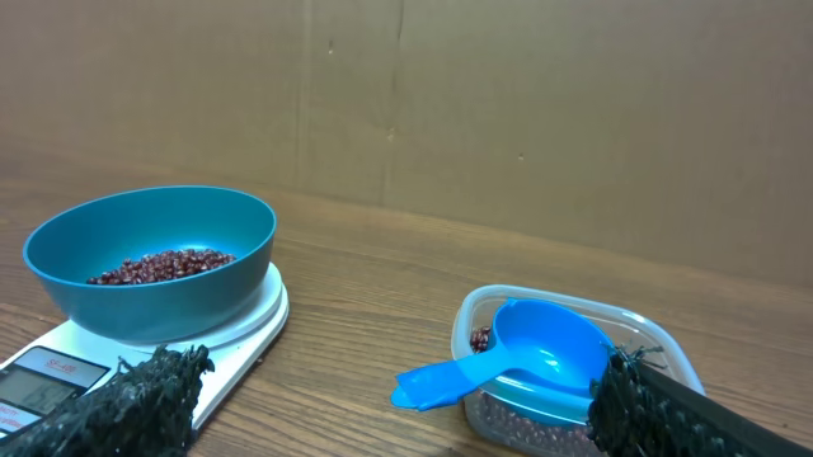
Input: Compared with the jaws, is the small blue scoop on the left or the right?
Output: Right
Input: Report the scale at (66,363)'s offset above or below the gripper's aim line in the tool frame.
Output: Down by 138 millimeters
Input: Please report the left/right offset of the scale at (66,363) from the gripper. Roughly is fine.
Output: Left by 240 millimeters
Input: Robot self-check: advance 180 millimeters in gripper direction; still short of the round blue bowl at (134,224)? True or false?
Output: True
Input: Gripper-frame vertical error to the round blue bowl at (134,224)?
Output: Down by 81 millimeters
